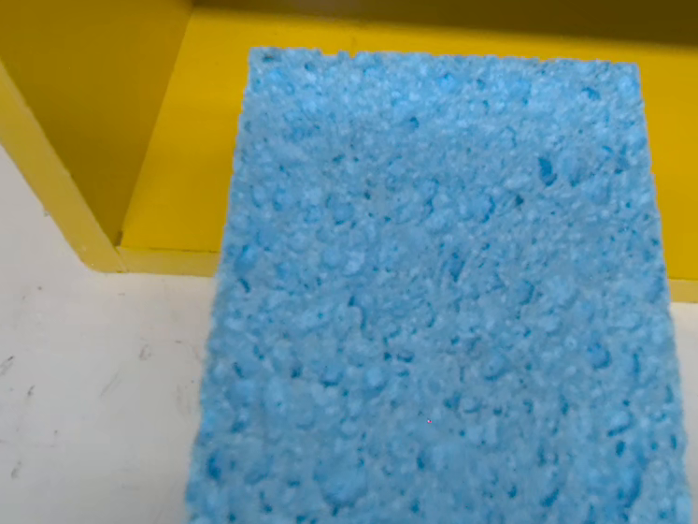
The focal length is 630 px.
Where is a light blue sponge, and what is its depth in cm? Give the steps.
Position in the image: (436, 358)
Endpoints: (194, 447), (684, 450)
Size in pixels = sqrt((684 - 194)^2 + (450 - 447)^2) = 490 px
Physical size ≈ 7.1 cm
Distance from the camera = focal length * physical size / size in pixels = 630 * 7.1 / 490 = 9.1 cm
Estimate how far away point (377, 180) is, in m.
0.107
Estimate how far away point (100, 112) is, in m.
0.168
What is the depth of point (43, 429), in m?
0.164
